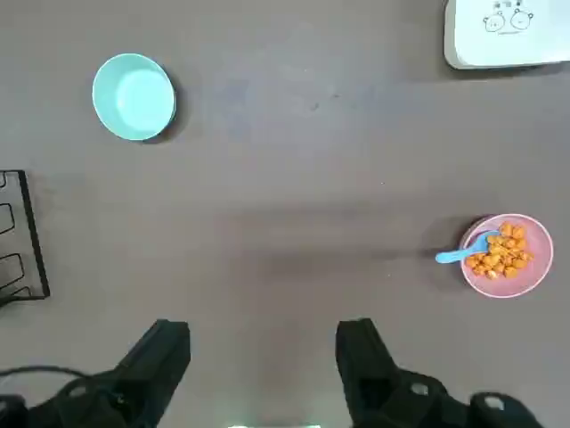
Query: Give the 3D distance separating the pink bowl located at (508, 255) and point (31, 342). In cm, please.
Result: 86.2 cm
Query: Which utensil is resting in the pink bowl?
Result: A blue spoon
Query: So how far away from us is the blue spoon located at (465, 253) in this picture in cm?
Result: 52.7 cm
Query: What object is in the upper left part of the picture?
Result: A light green bowl
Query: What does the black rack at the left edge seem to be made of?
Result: Metal wire
